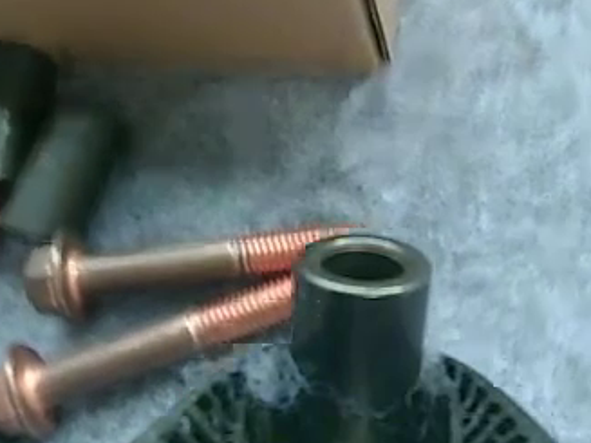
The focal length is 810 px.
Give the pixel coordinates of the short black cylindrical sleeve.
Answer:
(362, 302)

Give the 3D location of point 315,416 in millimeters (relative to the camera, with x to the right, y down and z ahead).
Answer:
(3, 26, 111)

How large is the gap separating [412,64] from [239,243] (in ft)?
0.200

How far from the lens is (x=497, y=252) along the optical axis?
6.94 inches

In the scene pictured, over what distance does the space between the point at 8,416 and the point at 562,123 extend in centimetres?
13.6

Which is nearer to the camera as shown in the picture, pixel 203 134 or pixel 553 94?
pixel 553 94

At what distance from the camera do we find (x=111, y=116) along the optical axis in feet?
0.670

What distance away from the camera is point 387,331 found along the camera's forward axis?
104mm

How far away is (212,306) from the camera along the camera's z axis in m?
0.182

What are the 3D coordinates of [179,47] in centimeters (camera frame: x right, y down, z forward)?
(-2.7, -4.2, 20.0)

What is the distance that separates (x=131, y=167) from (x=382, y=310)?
119 millimetres

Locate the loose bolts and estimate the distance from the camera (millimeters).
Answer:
(161, 264), 185 millimeters

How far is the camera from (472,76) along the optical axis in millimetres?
191

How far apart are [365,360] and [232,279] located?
0.084 metres

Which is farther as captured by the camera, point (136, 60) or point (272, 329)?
point (136, 60)

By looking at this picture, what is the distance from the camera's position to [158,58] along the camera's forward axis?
20.7 centimetres

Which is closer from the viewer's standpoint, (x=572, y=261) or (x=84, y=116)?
(x=572, y=261)

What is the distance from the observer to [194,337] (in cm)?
18.0

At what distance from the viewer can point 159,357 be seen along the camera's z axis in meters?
0.181
